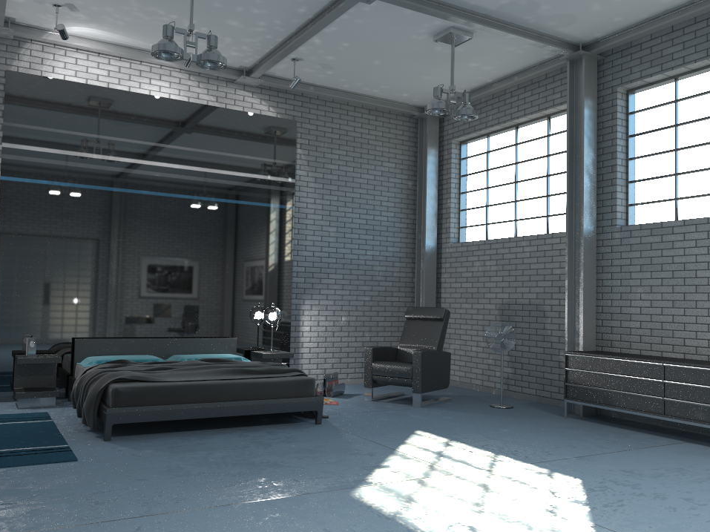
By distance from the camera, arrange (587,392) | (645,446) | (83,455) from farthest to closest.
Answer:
(587,392), (645,446), (83,455)

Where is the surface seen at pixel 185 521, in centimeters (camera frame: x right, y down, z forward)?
(-86, 130, 334)

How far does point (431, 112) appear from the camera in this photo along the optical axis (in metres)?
6.94

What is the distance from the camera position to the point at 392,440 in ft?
17.9

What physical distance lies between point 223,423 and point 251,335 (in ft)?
7.53

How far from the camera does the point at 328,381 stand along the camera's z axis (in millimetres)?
7874

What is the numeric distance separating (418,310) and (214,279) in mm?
2521

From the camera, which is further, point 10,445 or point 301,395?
point 301,395

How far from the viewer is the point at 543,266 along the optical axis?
7874mm

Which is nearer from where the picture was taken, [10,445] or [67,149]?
[10,445]

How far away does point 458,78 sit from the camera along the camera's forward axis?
8.36 m

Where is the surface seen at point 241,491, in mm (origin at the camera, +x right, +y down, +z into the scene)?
(-671, 1333, 3879)

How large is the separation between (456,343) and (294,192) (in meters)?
3.06

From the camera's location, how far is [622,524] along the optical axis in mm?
3486

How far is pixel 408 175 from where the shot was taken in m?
9.71

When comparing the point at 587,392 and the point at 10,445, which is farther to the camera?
the point at 587,392

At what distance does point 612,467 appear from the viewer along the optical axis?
4.74 metres

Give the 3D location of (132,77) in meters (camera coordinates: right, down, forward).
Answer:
(-2.63, -2.22, 7.74)

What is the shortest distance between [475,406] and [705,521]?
383 cm

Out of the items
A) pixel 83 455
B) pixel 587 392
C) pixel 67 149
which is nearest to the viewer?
pixel 83 455

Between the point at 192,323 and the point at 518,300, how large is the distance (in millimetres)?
4004

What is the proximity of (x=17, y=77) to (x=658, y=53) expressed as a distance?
6672 millimetres

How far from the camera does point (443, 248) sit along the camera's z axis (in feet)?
31.3
